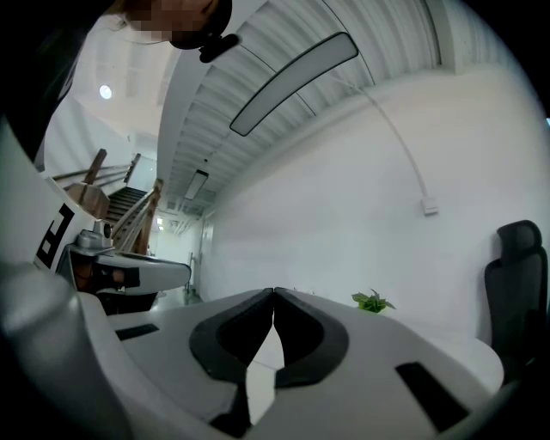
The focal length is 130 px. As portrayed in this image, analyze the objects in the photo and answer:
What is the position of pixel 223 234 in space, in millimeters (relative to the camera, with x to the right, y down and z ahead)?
(-953, 228, 2235)

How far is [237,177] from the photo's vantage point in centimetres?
235.5

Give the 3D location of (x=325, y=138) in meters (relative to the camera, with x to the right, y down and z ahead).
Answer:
(0.467, -0.782, 1.057)

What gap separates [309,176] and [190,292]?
390.0 cm

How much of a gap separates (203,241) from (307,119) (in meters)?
3.461

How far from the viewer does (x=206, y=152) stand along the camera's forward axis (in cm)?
179.6

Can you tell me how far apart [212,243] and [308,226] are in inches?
88.49

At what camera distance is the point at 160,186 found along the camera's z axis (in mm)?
2039

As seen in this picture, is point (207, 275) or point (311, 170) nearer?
point (311, 170)

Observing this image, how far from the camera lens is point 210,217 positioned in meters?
3.158

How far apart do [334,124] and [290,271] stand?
141.7 cm

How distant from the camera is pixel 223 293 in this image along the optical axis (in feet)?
5.790

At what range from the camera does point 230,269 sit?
5.736ft

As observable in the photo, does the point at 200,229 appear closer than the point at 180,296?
No

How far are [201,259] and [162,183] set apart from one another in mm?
1985

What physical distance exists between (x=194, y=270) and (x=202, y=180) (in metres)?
2.606

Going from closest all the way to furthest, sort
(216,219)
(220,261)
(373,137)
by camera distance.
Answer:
(373,137) < (220,261) < (216,219)

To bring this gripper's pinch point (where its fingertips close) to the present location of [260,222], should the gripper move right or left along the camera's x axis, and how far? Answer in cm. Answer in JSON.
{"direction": "left", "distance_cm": 16.4}

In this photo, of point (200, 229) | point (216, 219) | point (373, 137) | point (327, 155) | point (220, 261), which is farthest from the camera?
point (200, 229)

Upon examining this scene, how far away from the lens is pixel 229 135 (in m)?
1.530

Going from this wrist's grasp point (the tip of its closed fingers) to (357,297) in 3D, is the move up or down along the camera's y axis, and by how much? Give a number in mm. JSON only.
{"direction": "down", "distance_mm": 338}

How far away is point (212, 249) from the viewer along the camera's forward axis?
2.457 m

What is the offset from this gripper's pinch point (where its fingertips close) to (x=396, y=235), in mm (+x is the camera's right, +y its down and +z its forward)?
(668, 25, 449)

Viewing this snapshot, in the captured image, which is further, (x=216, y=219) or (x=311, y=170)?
(x=216, y=219)

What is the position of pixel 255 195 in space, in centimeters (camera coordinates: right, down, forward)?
(-27.0, -34.9, 170.1)

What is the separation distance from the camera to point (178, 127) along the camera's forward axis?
1.210m

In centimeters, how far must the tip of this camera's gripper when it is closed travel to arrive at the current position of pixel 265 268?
120.6
